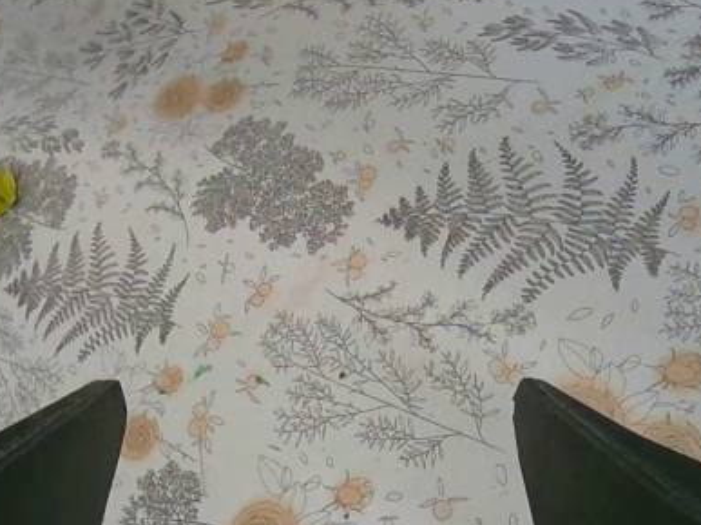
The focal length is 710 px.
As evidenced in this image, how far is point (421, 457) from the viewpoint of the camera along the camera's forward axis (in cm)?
36.0

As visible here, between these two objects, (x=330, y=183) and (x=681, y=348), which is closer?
(x=681, y=348)

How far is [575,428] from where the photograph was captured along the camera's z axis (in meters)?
0.113

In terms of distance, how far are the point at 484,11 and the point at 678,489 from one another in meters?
0.430

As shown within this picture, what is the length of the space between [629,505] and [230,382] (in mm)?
342

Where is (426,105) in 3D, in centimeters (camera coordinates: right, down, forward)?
(4.7, -9.7, 45.3)

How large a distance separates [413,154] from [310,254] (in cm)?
8.7

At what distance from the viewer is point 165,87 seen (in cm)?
54.3

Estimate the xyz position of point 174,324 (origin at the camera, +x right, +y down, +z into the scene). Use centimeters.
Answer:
(-11.1, 4.0, 44.6)

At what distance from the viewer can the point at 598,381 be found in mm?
347

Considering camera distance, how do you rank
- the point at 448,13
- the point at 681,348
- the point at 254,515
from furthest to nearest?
the point at 448,13
the point at 254,515
the point at 681,348

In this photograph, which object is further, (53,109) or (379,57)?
(53,109)

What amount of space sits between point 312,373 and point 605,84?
236 millimetres

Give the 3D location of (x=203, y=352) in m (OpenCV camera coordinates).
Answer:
(-0.090, 0.055, 0.430)

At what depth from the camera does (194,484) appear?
394 millimetres

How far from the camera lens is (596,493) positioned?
0.103 m

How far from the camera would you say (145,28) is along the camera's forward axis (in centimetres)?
58.2

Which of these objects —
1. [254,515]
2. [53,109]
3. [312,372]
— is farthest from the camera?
[53,109]

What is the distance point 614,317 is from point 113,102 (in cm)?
40.5

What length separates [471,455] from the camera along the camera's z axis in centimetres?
35.2

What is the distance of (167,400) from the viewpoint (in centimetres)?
42.4

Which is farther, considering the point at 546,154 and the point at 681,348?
the point at 546,154

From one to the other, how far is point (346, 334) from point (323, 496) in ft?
0.298
